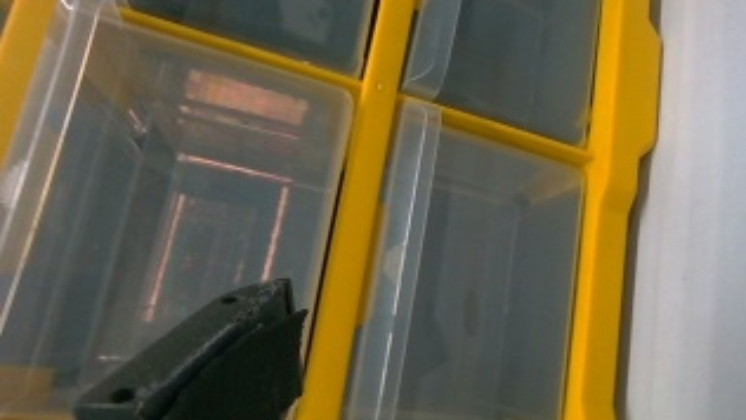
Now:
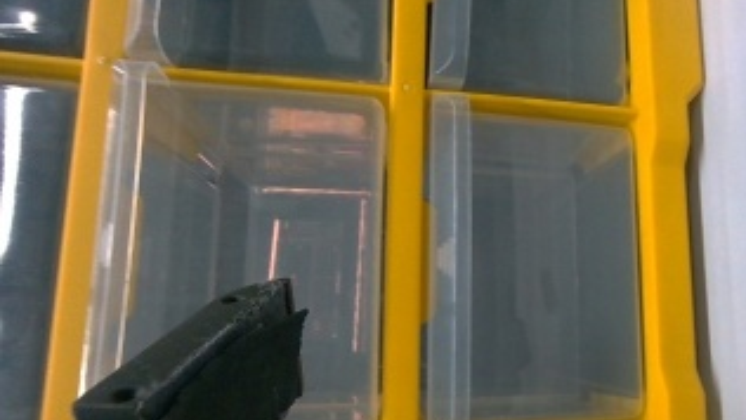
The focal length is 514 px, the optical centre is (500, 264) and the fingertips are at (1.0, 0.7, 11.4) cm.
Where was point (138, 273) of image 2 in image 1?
[43, 222]
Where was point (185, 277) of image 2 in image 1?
[95, 238]
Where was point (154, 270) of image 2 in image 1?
[68, 223]
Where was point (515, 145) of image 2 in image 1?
[461, 163]
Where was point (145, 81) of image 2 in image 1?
[97, 17]
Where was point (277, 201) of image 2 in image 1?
[192, 174]
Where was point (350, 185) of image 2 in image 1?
[280, 170]
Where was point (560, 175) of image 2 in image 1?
[505, 202]
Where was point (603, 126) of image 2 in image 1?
[558, 163]
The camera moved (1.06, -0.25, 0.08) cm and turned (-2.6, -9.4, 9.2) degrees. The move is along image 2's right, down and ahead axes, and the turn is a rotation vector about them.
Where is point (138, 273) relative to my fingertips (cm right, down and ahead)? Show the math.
Same point in image 1: (43, 222)
Lens distortion: small
With the camera's turn undone = (43, 222) rotated by (2.6, 9.4, -9.2) degrees = (173, 264)
Disparity in x = 173 - 138 = 35 px
Pixels from centre = 173 - 500 = -327 px
Depth = (focal length * move right - pixels from centre * move ahead) / disparity = (514 * 1.06 - (-327) * 0.08) / 35 = (544.84 - (-26.16)) / 35 = 571 / 35 = 16.3 cm
Right of the camera = (x - centre x) * depth / focal length = (138 - 500) * 16.3 / 514 = -11.5 cm
Down from the camera = (y - centre y) * depth / focal length = (273 - 264) * 16.3 / 514 = 0.3 cm
From the fingertips = (right, down, depth) - fingertips = (-11.5, 0.3, 16.3) - (1.0, 0.7, 11.4) = (-12.5, -0.4, 4.9) cm
Is that point where the fingertips would close? no
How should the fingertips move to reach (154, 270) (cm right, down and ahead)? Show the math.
Same point in image 1: (68, 223)
Lens distortion: small
With the camera's turn undone = (68, 223) rotated by (2.6, 9.4, -9.2) degrees = (192, 261)
Disparity in x = 192 - 154 = 38 px
Pixels from centre = 192 - 500 = -308 px
Depth = (focal length * move right - pixels from centre * move ahead) / disparity = (514 * 1.06 - (-308) * 0.08) / 38 = (544.84 - (-24.64)) / 38 = 569.48 / 38 = 15.0 cm
Right of the camera = (x - centre x) * depth / focal length = (154 - 500) * 15.0 / 514 = -10.1 cm
Down from the camera = (y - centre y) * depth / focal length = (270 - 264) * 15.0 / 514 = 0.2 cm
From the fingertips = (right, down, depth) - fingertips = (-10.1, 0.2, 15.0) - (1.0, 0.7, 11.4) = (-11.1, -0.5, 3.6) cm
Is that point where the fingertips would close? no
